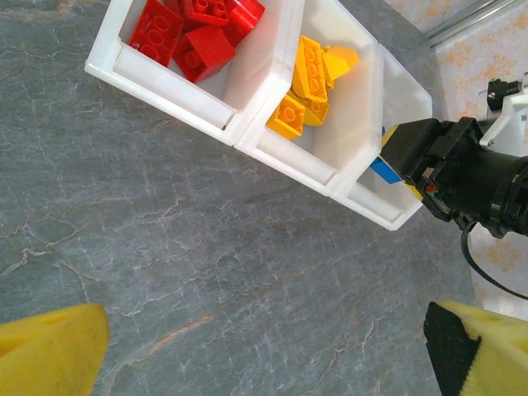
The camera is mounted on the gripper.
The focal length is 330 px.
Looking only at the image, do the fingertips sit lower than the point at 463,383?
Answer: no
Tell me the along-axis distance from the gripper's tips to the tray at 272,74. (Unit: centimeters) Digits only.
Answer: 19.3
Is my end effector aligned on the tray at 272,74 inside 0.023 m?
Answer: no
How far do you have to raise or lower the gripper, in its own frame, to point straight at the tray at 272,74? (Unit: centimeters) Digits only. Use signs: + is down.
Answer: -5.0
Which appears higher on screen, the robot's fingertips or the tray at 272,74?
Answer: the tray at 272,74
